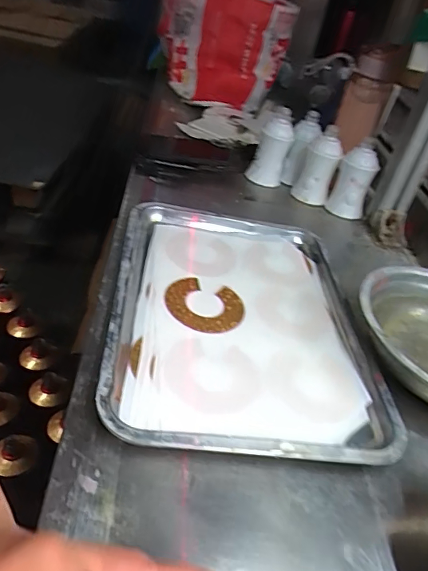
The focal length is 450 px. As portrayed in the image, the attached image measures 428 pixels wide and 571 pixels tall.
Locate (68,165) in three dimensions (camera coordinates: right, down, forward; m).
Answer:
(-0.426, -0.350, 1.321)

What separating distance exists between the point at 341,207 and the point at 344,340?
31.9 centimetres

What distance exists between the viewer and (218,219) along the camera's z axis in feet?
1.967

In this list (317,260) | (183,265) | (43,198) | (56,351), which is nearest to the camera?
(183,265)

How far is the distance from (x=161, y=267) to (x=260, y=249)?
0.146 m

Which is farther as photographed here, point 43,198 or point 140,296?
point 43,198

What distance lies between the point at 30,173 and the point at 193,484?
131.7 centimetres

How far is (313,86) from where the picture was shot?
4.138 feet

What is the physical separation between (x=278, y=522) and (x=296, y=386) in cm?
12.5

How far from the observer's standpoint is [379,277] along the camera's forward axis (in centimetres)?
50.9

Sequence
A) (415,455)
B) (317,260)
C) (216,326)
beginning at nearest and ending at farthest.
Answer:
1. (415,455)
2. (216,326)
3. (317,260)

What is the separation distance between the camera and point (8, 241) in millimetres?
1581

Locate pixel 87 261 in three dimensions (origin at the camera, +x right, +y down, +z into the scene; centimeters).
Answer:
(-43.3, -8.1, 154.6)

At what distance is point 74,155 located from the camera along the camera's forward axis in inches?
51.21

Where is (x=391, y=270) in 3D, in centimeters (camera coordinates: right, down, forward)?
(20.4, -1.7, 52.1)

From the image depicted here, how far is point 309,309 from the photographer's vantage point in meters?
0.507

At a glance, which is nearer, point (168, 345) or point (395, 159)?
point (168, 345)

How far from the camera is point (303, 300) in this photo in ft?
1.700

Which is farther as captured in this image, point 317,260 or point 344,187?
point 344,187

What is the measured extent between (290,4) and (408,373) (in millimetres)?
1025

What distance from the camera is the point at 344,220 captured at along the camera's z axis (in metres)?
0.731

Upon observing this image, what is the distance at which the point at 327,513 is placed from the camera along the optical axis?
332mm

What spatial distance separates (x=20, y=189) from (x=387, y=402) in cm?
135.2
